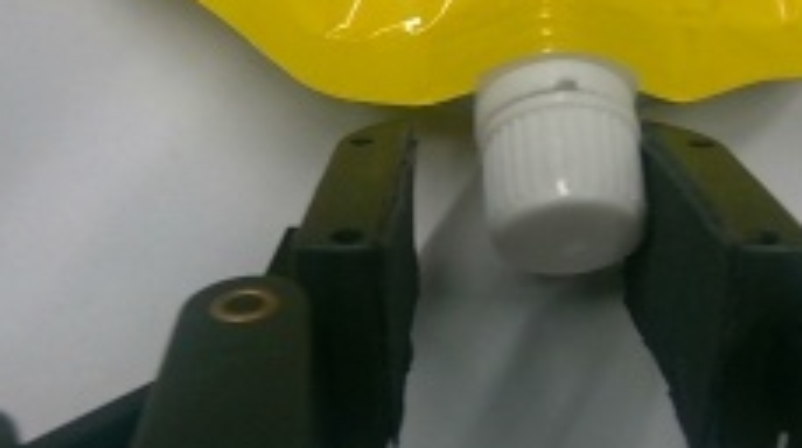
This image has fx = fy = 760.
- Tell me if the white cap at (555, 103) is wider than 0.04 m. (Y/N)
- N
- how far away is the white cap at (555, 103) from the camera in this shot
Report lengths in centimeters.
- 9 cm
